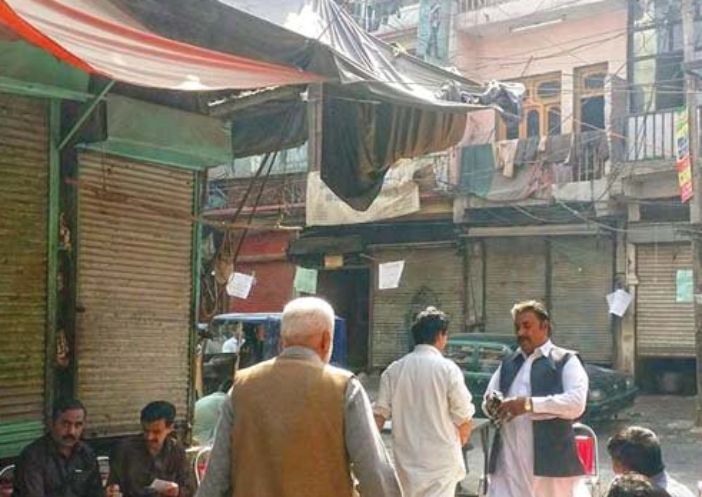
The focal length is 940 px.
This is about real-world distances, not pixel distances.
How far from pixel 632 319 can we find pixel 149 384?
569 inches

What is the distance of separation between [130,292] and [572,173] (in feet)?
46.0

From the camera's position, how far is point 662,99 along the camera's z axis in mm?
19368

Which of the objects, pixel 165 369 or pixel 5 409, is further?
pixel 165 369

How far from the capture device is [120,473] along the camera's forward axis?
6.12 meters

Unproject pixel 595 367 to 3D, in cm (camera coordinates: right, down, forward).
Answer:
(400, 195, 1520)

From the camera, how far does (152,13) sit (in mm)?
6021

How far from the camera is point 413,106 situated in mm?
6662

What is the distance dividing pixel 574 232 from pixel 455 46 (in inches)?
217

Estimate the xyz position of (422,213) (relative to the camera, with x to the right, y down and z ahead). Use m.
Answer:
(1.69, -0.82, 22.31)

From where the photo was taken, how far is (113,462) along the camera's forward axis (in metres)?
6.14

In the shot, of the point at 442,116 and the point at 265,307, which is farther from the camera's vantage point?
the point at 265,307

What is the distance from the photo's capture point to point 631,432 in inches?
157

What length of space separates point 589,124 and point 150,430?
15.1m

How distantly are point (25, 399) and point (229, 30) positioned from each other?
9.38 ft

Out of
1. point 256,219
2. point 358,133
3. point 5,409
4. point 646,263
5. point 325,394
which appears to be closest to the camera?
point 325,394

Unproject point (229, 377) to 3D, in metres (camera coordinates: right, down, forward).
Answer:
(-1.68, 1.79, 13.10)

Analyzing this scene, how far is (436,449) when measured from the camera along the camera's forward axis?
5.85 meters

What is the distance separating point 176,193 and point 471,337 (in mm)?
9284

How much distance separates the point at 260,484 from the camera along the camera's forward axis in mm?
3428

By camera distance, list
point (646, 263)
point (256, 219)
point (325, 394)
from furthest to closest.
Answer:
point (256, 219) > point (646, 263) > point (325, 394)

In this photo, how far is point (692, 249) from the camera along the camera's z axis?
17.1 metres

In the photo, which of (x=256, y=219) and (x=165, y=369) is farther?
(x=256, y=219)
